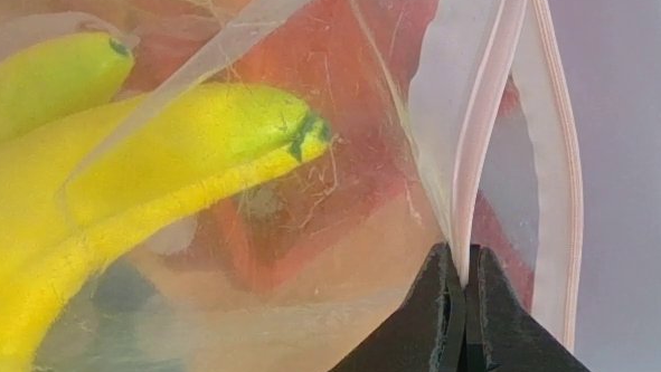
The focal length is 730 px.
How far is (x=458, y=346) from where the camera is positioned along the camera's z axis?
0.304ft

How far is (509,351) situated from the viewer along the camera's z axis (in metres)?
0.089

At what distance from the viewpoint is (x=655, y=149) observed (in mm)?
680

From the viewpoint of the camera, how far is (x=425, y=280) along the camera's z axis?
0.120m

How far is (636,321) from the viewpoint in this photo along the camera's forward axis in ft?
2.476

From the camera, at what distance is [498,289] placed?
4.46 inches

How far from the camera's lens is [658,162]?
68.4 cm

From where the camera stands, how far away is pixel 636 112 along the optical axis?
0.679 m
